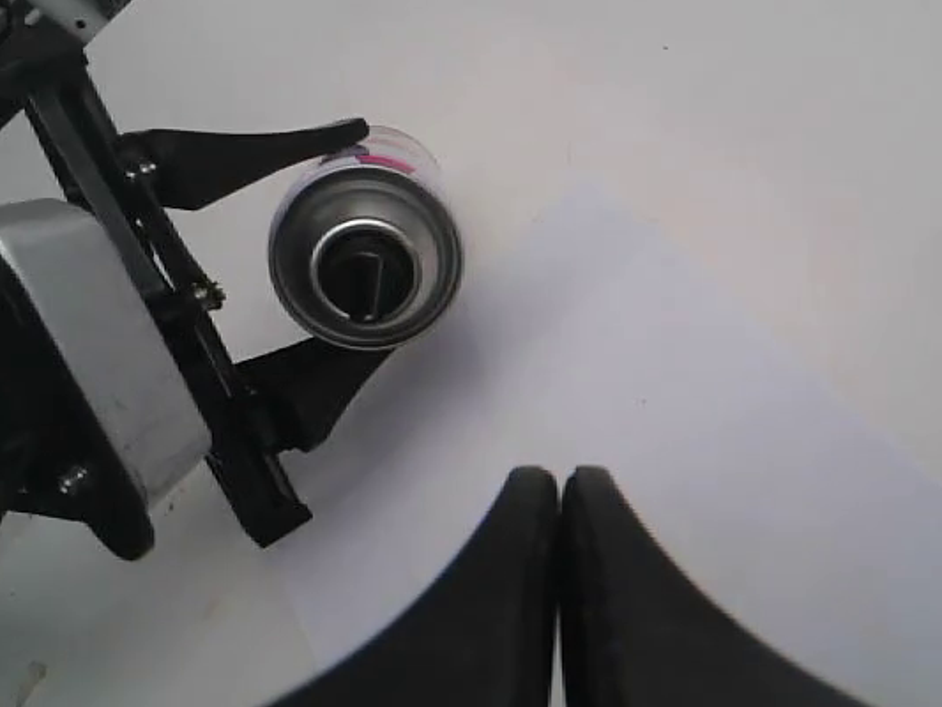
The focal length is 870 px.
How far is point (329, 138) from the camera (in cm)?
30.1
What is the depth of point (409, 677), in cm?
6.6
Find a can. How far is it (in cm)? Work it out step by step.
Location: (364, 239)
Edges: (316, 166), (422, 331)
Size in pixels = √((422 - 316)² + (331 - 166)²) = 196 px
True size ≈ 5.9 cm
Distance from the camera = focal length · true size / size in pixels = 870 · 5.9 / 196 = 26.2 cm
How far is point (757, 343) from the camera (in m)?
0.341
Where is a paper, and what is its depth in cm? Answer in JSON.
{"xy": [596, 350], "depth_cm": 37.7}
